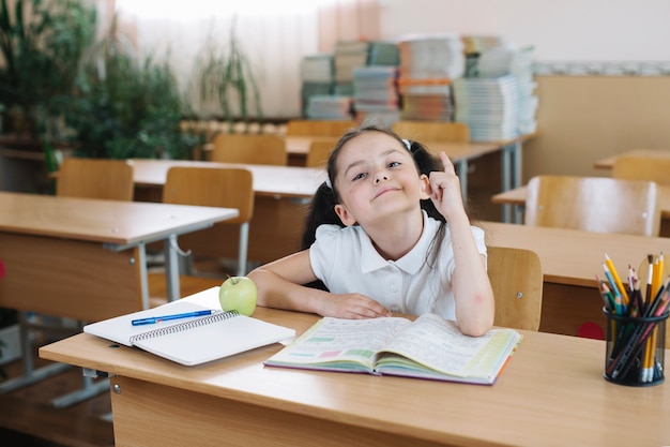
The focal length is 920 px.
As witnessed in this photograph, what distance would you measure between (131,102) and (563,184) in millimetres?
3361

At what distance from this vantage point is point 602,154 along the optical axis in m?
4.92

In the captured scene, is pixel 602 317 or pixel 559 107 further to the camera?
pixel 559 107

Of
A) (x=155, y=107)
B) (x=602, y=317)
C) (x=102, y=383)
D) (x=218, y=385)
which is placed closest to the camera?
(x=218, y=385)

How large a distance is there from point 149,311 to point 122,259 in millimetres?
1118

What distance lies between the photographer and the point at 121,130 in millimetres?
5438

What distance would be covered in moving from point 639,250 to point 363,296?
38.0 inches

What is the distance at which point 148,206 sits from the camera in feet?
10.6

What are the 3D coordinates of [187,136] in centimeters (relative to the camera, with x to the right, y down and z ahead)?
(-88, -52, 553)

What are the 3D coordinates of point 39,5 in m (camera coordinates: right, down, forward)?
(-1.97, -1.45, 6.14)

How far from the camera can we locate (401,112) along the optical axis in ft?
16.6

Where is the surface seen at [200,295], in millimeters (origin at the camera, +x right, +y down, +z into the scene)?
(-279, 149, 1908)

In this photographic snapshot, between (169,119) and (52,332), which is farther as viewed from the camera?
(169,119)

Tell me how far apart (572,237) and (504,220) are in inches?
70.0

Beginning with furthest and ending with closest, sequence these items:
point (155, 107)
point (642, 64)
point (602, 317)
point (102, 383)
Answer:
point (155, 107) > point (642, 64) > point (102, 383) > point (602, 317)

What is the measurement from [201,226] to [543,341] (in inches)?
63.1

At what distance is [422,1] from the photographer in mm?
5195

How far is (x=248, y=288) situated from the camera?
5.67ft

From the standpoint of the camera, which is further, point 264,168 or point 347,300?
point 264,168

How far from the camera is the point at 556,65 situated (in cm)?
490

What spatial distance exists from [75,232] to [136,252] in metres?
0.21

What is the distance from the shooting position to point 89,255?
2.87m

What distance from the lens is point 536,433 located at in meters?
1.16
